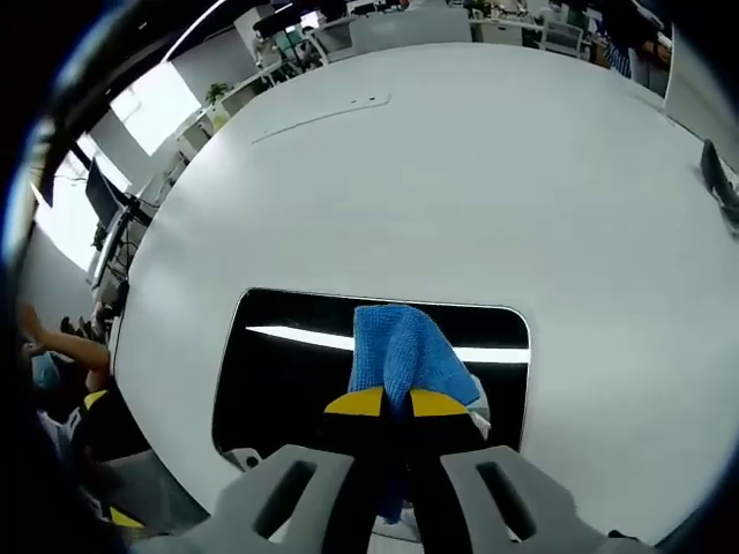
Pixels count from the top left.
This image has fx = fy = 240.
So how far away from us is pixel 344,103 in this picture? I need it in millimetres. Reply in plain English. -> I'd estimate 327 millimetres.
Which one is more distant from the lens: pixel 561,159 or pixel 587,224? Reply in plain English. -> That's pixel 561,159.
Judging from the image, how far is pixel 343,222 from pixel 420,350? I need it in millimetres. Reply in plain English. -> roughly 131 millimetres
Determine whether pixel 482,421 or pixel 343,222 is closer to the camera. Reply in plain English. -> That would be pixel 482,421.
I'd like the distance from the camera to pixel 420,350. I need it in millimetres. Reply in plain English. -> I'd say 110 millimetres.
